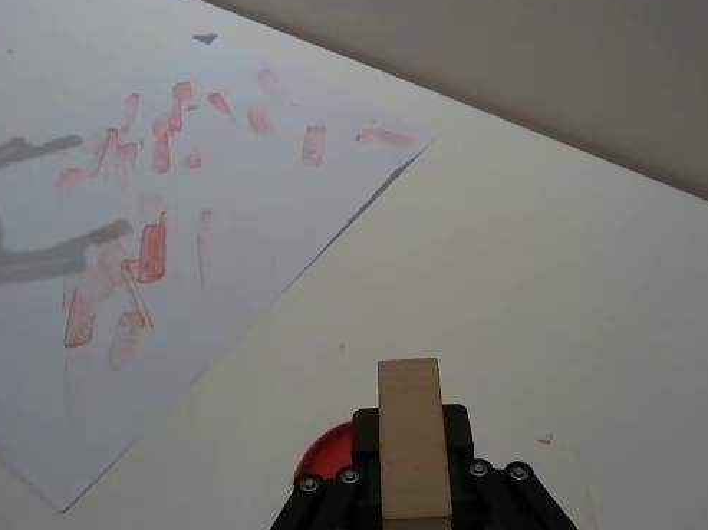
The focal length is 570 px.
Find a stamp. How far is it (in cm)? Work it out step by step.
Pixel: (411, 440)
Edge pixels: (377, 451), (446, 447)
Apparent size = sqrt((446 - 377)^2 + (451 - 447)^2) = 69 px
Actual size: about 1.8 cm
Depth = focal length * actual size / apparent size = 570 * 1.8 / 69 = 14.9 cm
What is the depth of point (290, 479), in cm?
23.7
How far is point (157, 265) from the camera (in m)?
0.298
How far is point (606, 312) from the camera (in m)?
0.304
